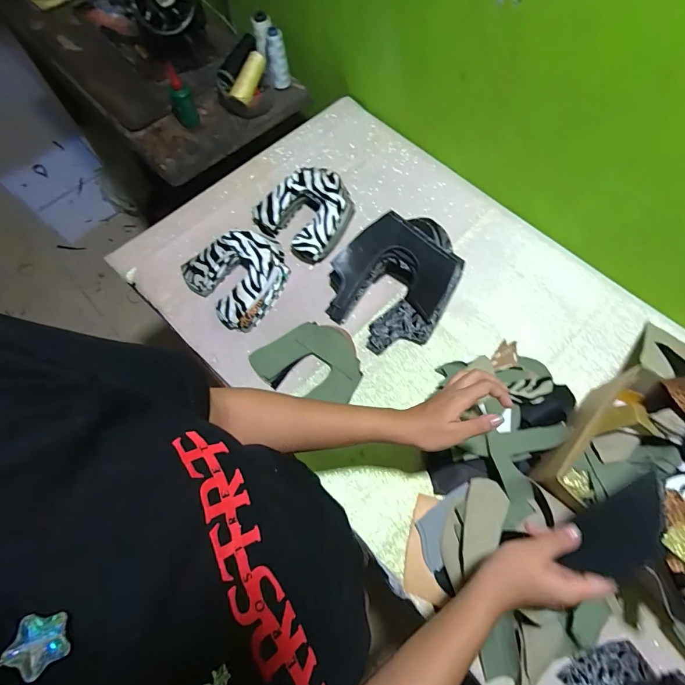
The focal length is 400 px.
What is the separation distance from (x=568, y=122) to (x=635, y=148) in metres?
0.101

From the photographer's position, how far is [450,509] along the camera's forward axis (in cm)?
53.3

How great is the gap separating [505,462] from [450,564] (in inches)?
5.92

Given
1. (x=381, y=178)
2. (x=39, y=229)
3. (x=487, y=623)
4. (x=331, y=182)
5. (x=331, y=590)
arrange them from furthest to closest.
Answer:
(x=39, y=229)
(x=381, y=178)
(x=331, y=182)
(x=487, y=623)
(x=331, y=590)

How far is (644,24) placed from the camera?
1.521ft

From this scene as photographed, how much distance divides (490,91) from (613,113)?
18.3 centimetres

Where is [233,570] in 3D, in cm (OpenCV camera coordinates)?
(-5.8, 12.2, 21.2)

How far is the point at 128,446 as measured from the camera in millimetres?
209

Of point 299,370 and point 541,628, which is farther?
point 299,370

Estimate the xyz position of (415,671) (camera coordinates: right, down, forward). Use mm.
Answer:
(63, 285, 345)

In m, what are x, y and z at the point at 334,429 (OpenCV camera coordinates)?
(-0.009, 0.092, 0.423)

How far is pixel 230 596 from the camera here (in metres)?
0.204

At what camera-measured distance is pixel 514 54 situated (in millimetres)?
572

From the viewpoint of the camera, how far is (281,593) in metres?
0.224

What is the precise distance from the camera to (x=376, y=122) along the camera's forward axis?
86.3cm

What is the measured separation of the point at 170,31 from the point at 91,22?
0.975 feet

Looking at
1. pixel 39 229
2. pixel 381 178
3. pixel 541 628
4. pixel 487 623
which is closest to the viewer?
pixel 487 623

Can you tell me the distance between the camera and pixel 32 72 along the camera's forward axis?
207.9 centimetres

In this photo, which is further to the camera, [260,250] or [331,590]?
[260,250]

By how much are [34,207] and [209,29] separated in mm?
1260

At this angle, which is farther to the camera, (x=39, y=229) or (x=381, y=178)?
(x=39, y=229)

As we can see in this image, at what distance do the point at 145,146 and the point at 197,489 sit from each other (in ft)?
2.814

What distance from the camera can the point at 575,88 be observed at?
1.828 feet
